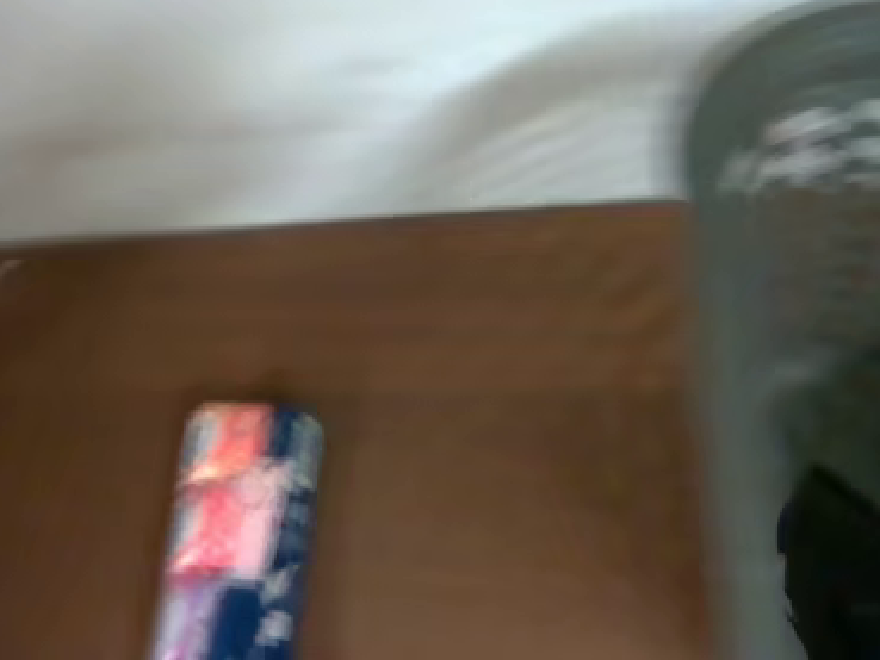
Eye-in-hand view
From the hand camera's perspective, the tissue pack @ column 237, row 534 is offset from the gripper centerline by 11.9 in down.
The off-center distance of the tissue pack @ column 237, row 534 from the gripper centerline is 3.8 in left.
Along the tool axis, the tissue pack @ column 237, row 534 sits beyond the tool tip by 10.8 in.
